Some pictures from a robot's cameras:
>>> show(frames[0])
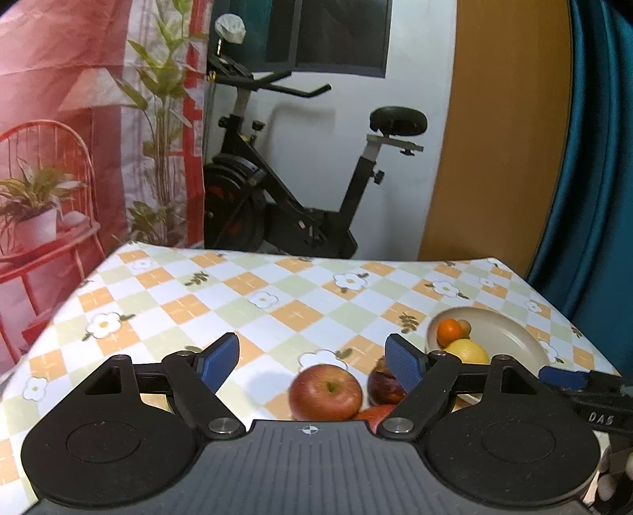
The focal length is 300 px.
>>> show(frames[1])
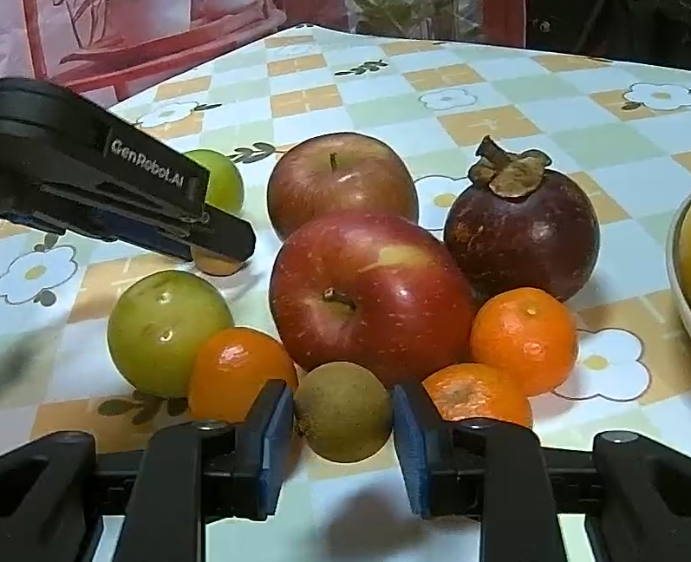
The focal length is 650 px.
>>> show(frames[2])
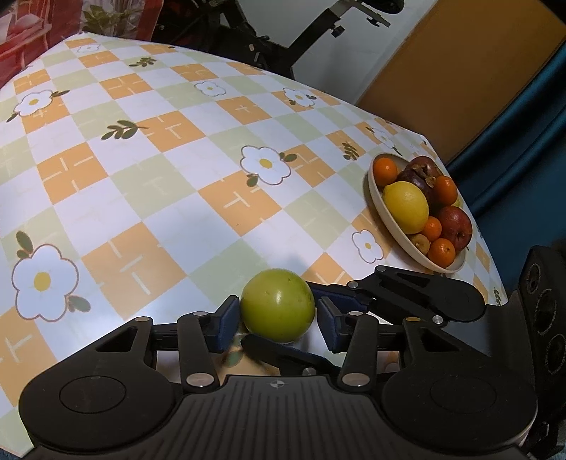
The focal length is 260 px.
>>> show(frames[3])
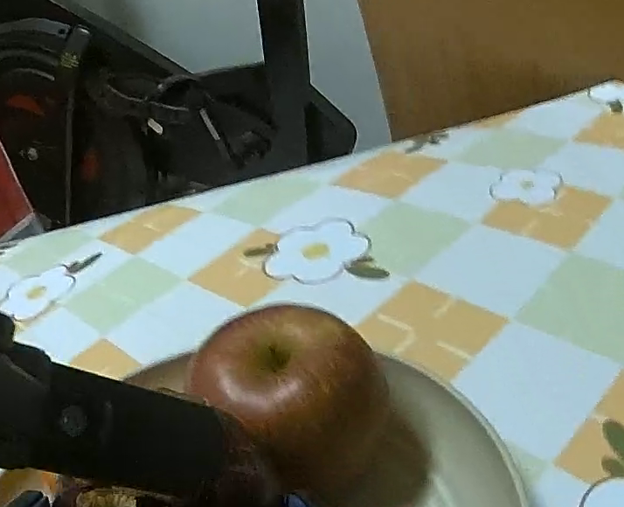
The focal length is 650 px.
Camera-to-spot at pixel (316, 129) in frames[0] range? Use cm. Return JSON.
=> {"result_cm": 125.0}
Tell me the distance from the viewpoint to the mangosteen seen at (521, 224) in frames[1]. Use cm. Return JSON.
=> {"result_cm": 21.4}
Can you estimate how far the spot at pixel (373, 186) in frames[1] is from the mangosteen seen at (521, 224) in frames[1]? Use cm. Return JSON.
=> {"result_cm": 6.1}
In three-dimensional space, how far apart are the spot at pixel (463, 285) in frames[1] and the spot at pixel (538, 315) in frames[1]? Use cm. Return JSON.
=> {"result_cm": 2.6}
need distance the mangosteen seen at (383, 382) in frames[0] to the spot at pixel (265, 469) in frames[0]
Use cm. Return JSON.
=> {"result_cm": 22.5}
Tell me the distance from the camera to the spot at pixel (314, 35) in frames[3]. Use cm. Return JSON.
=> {"result_cm": 111.4}
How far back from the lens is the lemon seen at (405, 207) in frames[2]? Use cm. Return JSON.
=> {"result_cm": 25.2}
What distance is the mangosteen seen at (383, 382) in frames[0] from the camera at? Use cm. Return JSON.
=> {"result_cm": 24.9}
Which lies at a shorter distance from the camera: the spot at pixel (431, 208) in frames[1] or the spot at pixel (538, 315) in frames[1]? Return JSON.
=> {"result": "spot at pixel (538, 315) in frames[1]"}
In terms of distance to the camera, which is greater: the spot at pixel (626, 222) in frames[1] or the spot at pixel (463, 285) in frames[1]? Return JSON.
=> {"result": "spot at pixel (626, 222) in frames[1]"}
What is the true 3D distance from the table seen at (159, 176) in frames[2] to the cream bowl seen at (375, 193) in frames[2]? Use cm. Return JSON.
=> {"result_cm": 21.8}
